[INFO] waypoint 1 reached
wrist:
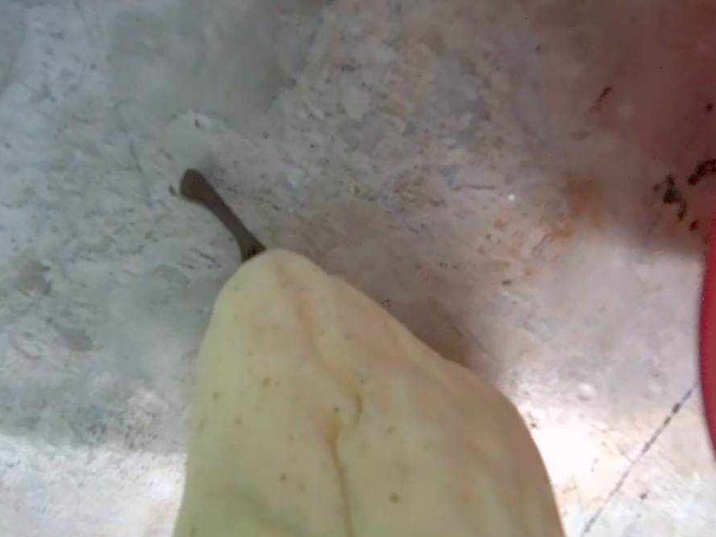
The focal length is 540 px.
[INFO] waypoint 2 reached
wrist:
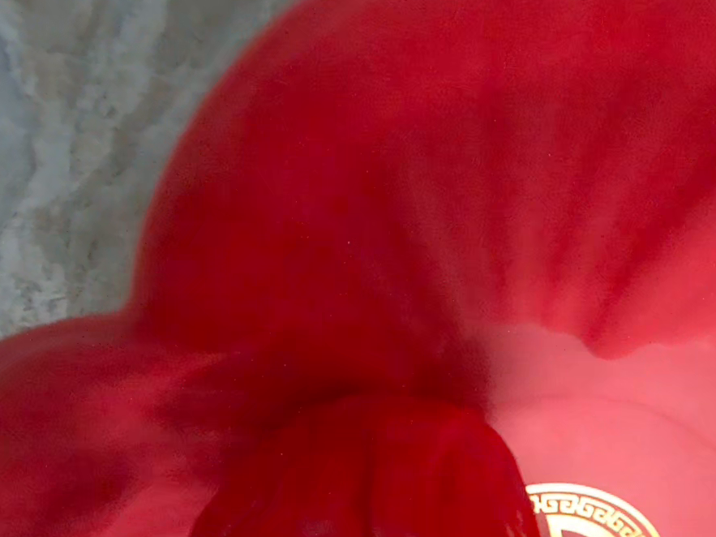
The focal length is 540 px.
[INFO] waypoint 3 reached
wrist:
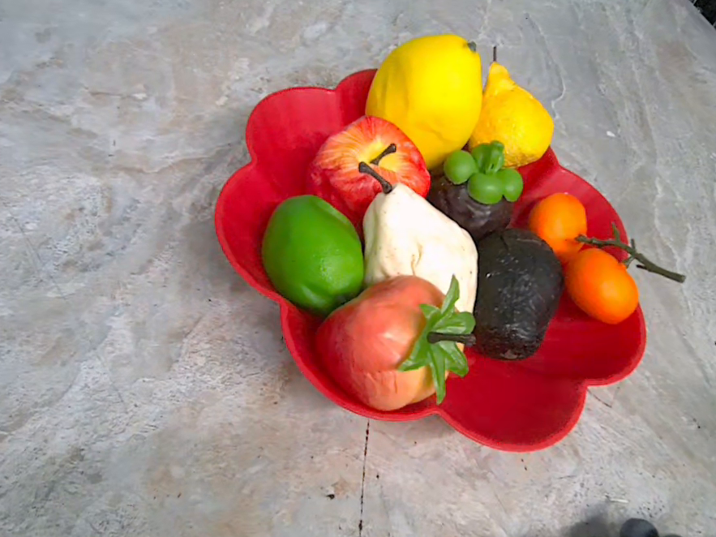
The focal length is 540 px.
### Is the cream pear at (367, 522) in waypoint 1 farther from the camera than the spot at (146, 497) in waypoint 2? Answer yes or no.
No.

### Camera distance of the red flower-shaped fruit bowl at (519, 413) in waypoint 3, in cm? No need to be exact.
27

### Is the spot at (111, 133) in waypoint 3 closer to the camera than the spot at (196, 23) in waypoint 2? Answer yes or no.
No.

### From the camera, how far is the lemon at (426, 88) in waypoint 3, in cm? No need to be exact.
33

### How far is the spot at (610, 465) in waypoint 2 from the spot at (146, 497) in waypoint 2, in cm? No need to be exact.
10

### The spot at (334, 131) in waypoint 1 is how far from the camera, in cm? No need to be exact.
10

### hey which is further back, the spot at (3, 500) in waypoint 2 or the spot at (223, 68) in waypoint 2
spot at (223, 68) in waypoint 2

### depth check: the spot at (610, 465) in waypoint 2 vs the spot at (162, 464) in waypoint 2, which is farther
spot at (610, 465) in waypoint 2

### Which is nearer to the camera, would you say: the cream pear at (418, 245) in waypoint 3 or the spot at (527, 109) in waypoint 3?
cream pear at (418, 245) in waypoint 3

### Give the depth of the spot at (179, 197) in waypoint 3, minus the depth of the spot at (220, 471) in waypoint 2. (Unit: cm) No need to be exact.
24

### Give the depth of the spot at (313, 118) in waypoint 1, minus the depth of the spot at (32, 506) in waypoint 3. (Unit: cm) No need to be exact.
-13

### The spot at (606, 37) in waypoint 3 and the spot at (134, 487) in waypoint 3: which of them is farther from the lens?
spot at (606, 37) in waypoint 3

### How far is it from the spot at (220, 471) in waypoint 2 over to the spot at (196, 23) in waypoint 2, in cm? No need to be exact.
8

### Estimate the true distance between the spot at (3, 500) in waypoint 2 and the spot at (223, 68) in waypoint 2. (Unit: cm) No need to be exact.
8

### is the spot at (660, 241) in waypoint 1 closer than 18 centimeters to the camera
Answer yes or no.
Yes.

